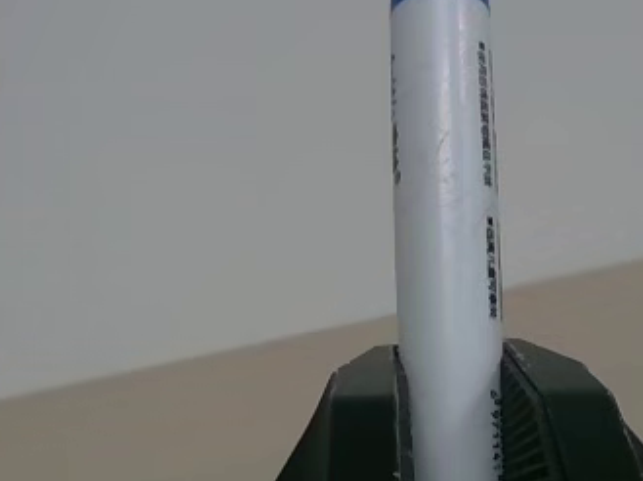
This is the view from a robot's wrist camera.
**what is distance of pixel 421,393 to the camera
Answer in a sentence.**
The image puts pixel 421,393 at a depth of 3.4 inches.

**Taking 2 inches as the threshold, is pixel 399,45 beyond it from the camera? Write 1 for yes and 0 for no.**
1

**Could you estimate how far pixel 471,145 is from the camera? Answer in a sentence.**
The z-distance from the camera to pixel 471,145 is 3.7 inches.

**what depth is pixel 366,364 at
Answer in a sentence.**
Relative to the camera, pixel 366,364 sits at a depth of 3.5 inches.

